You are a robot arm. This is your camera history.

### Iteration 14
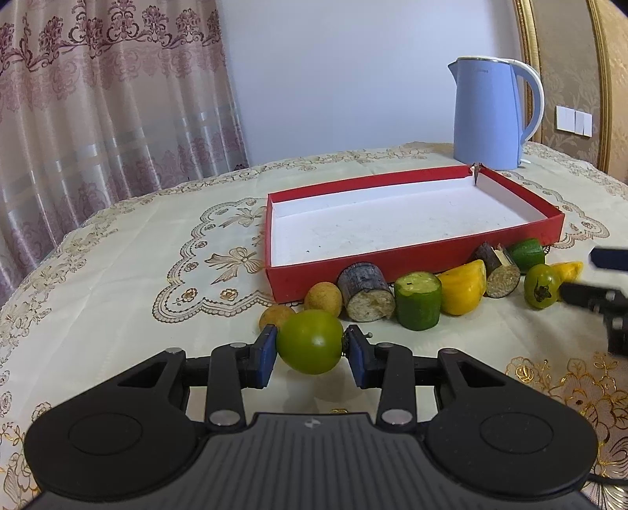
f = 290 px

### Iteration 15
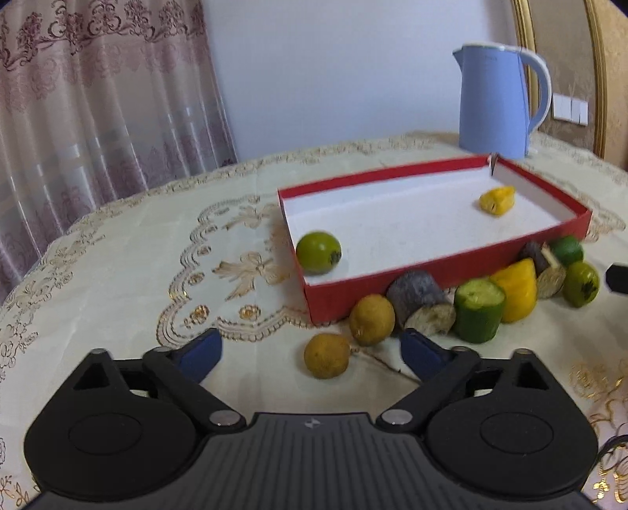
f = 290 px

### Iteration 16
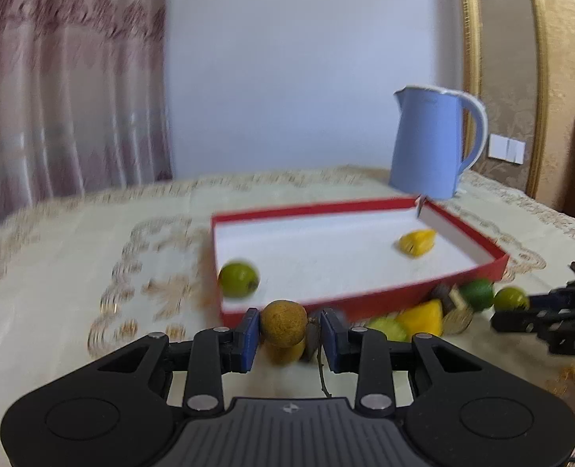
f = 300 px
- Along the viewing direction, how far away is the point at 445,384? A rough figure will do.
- approx. 0.06 meters
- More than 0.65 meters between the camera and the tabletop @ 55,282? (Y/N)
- N
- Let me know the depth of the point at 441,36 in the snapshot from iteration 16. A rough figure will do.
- approx. 0.85 meters
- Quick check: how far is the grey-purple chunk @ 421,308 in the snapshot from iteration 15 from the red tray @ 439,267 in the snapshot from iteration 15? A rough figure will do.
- approx. 0.04 meters
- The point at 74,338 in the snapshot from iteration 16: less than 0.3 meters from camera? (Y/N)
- Y
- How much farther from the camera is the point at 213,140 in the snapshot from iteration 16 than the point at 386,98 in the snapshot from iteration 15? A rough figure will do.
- 0.22 meters
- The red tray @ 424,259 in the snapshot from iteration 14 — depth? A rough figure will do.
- approx. 0.23 meters
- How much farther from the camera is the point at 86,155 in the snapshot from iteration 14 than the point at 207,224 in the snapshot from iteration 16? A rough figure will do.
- 0.23 meters
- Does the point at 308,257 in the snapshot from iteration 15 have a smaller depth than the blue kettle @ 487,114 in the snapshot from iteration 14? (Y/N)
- Y
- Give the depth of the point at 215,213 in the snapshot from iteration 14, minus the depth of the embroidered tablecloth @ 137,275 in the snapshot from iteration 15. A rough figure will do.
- 0.15 meters
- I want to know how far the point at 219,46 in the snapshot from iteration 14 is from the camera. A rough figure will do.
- approx. 1.05 meters
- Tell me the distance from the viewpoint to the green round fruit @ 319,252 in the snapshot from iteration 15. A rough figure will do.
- approx. 0.23 meters
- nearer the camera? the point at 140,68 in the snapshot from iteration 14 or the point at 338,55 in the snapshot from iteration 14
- the point at 140,68 in the snapshot from iteration 14
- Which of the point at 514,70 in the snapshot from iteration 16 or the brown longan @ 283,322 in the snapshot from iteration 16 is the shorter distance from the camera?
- the brown longan @ 283,322 in the snapshot from iteration 16
